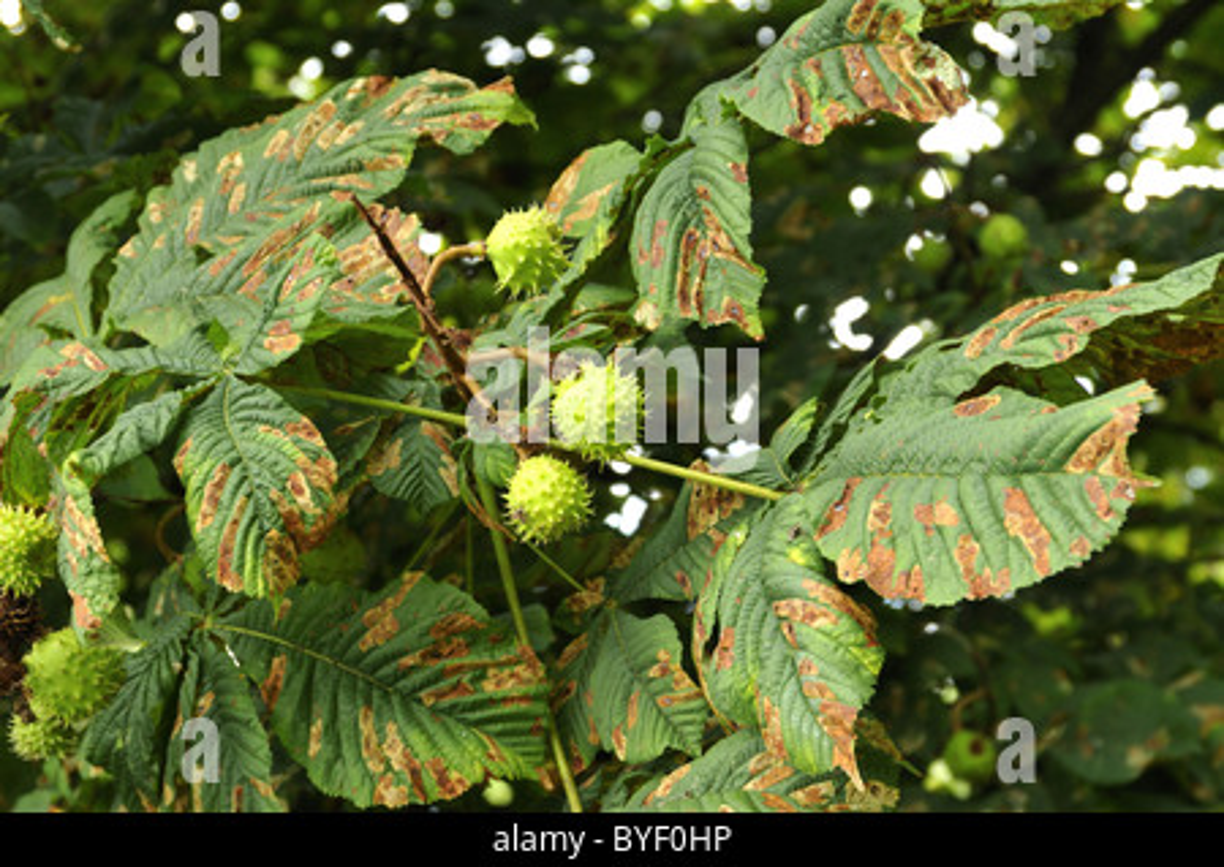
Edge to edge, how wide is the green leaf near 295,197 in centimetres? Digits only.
10.0

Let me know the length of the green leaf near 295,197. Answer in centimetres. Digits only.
20.6

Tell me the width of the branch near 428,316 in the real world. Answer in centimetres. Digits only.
0.6

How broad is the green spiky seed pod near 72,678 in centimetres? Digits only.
4.3

